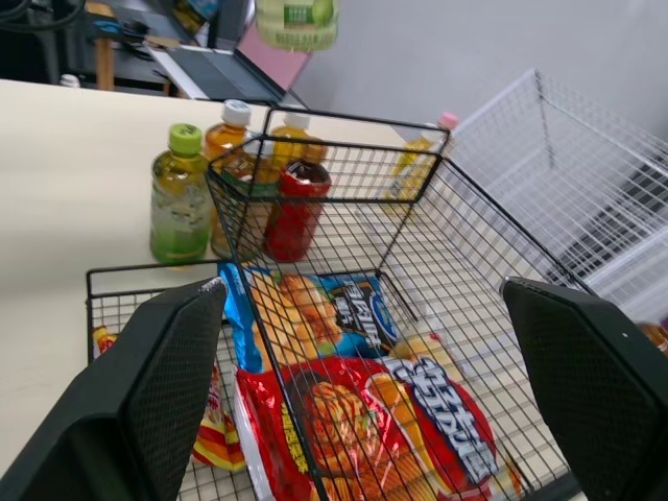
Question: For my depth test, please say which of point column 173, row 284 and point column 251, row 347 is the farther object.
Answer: point column 173, row 284

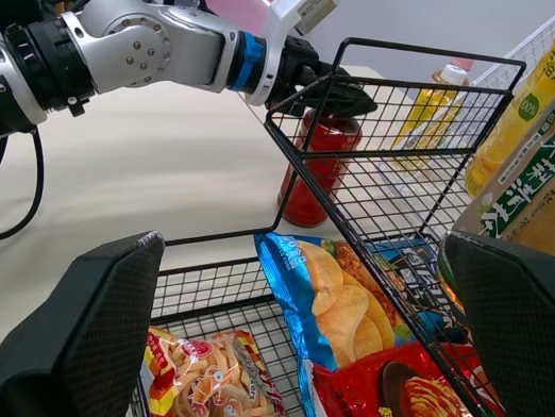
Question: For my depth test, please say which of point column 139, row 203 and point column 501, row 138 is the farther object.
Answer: point column 139, row 203

